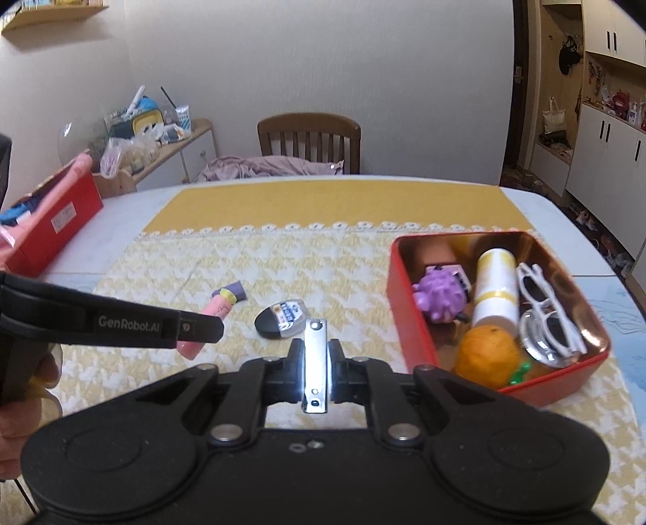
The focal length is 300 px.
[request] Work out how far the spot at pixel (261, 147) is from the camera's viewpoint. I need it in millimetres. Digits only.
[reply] 1159
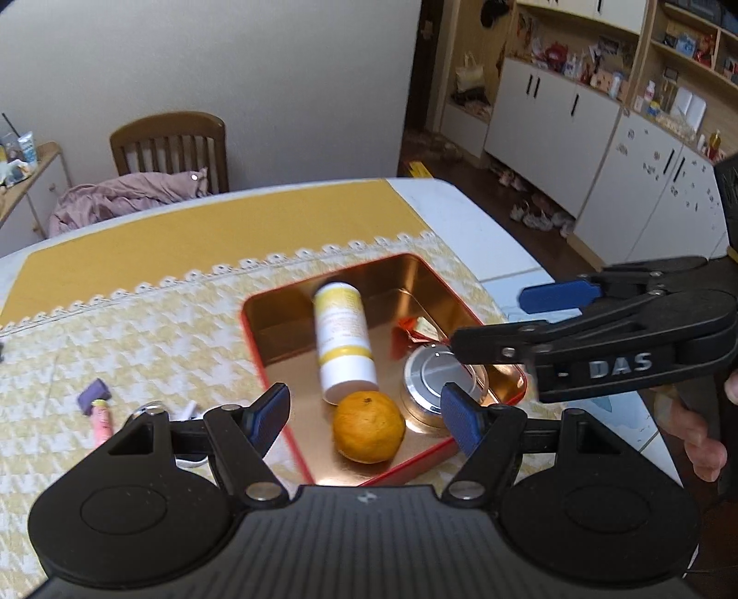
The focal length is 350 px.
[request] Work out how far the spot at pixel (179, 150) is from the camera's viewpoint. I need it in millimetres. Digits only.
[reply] 903
